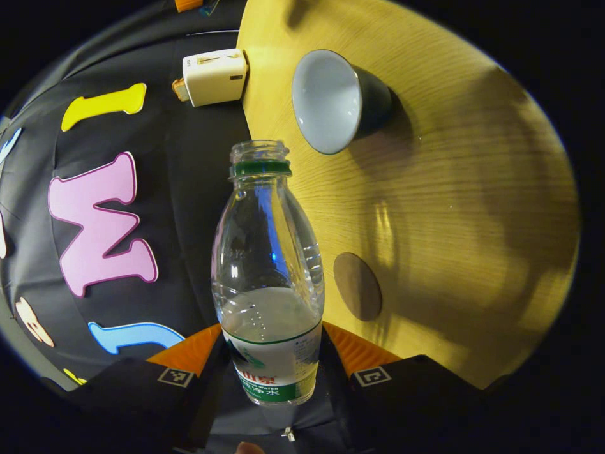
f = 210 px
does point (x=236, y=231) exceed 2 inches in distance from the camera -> yes
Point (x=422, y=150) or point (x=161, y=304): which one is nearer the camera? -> point (x=422, y=150)
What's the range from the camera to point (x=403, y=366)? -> approx. 2.5 inches
